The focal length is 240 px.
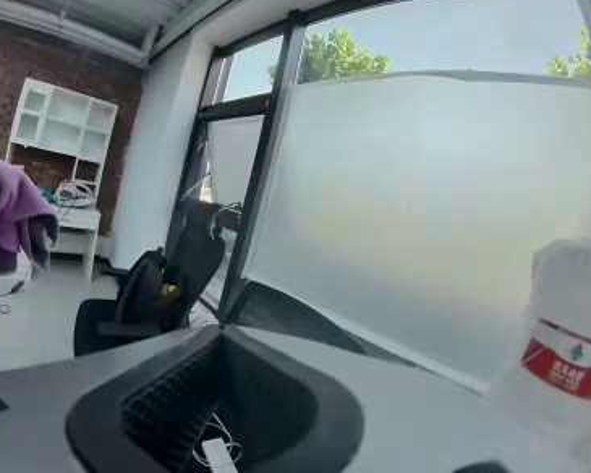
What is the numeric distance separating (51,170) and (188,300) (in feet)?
7.849

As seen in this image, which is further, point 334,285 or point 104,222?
point 104,222

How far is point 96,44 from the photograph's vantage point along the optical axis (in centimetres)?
152.3

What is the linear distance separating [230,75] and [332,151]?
141.9 cm

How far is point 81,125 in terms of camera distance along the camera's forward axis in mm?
1686

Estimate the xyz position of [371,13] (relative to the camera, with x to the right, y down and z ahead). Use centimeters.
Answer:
(55.0, -127.8, 116.2)

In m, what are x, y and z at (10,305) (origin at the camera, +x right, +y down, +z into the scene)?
(-2.038, 0.625, 1.026)

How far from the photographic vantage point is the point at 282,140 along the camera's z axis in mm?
1496

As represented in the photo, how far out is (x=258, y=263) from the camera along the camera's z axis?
5.104 feet

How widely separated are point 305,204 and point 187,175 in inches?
47.64

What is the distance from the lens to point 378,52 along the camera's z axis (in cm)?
116.5

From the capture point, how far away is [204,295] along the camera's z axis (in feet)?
5.787

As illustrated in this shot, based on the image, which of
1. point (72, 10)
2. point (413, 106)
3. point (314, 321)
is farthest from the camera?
point (72, 10)

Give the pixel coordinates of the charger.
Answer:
(221, 460)

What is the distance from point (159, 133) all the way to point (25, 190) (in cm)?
208.0

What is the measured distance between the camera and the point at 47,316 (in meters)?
1.193

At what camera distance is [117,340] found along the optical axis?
843mm

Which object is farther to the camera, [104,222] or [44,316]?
[104,222]
